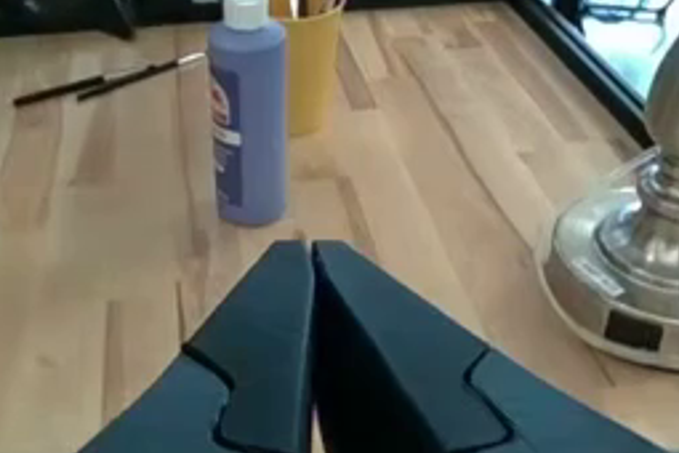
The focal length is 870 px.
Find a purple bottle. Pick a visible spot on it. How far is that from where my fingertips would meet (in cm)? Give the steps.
Where the fingertips would meet: at (326, 290), depth ≈ 10.9 cm
Purple bottle: at (243, 41), depth ≈ 52.7 cm
Ahead = object depth − fingertip depth = 52.7 − 10.9 = 41.8 cm
Right of the fingertips ≈ -1.0 cm
Down from the fingertips ≈ -8.0 cm
Total distance = √(ahead² + right² + down²) = √(41.8² + (-1.0)² + (-8.0)²) = 42.6 cm
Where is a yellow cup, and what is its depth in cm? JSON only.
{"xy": [315, 33], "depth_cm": 64.1}
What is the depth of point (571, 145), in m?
0.67
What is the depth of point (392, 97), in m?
0.74
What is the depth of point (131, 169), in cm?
66.1
